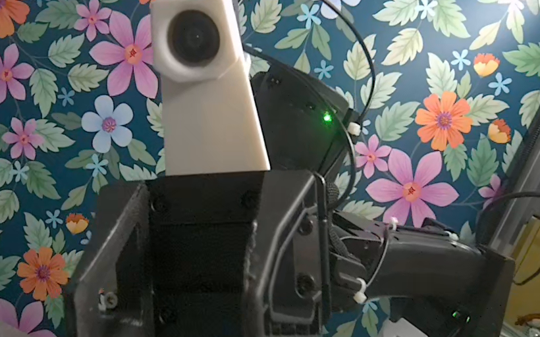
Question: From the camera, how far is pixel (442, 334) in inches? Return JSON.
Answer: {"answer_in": 18.9}

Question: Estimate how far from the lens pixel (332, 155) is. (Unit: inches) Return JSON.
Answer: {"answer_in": 11.4}

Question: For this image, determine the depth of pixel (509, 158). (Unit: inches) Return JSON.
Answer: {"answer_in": 29.8}

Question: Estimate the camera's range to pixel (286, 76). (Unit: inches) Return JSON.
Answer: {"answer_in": 10.7}

